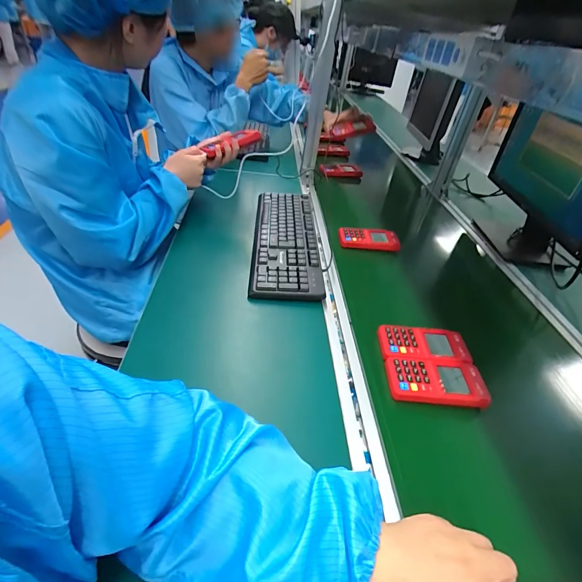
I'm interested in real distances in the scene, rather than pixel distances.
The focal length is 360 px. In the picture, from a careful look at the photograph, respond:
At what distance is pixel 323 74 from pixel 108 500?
0.985 metres

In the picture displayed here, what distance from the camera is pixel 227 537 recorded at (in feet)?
0.958

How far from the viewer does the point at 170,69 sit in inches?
52.73

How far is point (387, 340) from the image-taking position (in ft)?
1.869

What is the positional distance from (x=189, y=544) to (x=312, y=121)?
108.4 cm

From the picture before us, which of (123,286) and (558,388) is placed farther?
(558,388)

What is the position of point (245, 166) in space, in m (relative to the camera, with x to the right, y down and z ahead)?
(-0.146, -0.399, 1.138)

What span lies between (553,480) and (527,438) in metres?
0.208

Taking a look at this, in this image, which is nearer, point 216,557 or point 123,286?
point 216,557

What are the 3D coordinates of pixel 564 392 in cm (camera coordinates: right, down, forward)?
(133.2, 49.6, 173.0)

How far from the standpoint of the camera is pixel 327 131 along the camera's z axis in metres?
1.292

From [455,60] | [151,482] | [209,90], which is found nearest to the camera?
[151,482]

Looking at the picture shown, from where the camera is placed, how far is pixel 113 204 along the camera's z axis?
66.0 cm

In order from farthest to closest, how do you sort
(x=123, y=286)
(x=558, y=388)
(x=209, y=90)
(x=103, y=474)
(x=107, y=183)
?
(x=558, y=388) → (x=209, y=90) → (x=123, y=286) → (x=107, y=183) → (x=103, y=474)

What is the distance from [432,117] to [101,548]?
169.7 cm

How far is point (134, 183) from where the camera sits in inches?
30.76

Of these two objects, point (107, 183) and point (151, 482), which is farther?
point (107, 183)

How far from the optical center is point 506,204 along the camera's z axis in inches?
45.83

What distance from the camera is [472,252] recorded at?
3.768 ft

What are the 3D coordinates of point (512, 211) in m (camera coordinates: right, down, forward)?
(0.727, -0.260, 1.164)

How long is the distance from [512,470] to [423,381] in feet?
5.883

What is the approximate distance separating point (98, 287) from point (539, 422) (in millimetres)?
2088

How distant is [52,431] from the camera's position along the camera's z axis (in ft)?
0.677
